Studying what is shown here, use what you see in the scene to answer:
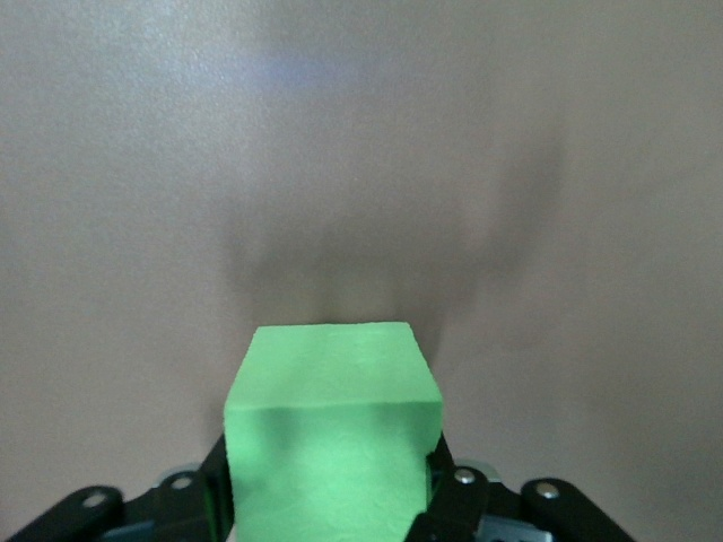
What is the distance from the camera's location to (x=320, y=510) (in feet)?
0.383

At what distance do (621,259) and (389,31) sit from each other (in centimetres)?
13.2

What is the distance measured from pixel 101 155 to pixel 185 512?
11.8cm

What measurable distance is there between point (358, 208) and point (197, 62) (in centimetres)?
7.4

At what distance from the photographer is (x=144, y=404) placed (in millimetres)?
170

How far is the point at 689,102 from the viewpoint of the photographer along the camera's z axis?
6.74 inches

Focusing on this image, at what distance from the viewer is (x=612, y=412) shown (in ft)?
0.669

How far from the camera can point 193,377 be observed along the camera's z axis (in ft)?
0.559

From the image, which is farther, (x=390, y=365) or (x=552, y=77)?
(x=552, y=77)

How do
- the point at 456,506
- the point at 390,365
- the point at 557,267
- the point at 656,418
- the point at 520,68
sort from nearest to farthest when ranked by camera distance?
the point at 456,506, the point at 390,365, the point at 520,68, the point at 557,267, the point at 656,418

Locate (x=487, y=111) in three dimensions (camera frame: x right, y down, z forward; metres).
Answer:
(0.046, -0.060, 0.162)

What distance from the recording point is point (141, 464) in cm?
17.6

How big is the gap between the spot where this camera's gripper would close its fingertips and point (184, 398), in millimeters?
62

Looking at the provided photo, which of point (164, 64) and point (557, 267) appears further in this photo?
point (557, 267)

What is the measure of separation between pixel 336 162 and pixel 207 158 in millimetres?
45

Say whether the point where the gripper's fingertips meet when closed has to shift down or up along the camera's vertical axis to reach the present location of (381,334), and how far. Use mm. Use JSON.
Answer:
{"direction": "up", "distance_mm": 38}

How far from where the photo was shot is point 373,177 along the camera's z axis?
16.3 cm

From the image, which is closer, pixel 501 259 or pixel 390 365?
pixel 390 365

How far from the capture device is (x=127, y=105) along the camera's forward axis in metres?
0.146

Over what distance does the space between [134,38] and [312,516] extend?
0.514 feet

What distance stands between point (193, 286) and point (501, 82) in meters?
0.137

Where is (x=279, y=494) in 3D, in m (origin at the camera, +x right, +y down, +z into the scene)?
(-0.022, 0.059, 0.115)

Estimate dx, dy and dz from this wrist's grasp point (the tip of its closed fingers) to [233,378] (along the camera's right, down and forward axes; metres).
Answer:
(-0.041, -0.018, 0.009)

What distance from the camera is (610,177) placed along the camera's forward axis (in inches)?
6.89

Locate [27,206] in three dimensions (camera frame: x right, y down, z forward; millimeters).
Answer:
(-116, -23, 149)

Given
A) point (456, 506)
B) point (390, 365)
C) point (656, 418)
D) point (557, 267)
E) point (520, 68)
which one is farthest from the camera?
point (656, 418)

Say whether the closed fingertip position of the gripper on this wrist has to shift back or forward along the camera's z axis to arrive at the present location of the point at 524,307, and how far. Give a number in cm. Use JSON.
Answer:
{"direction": "forward", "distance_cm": 2.0}
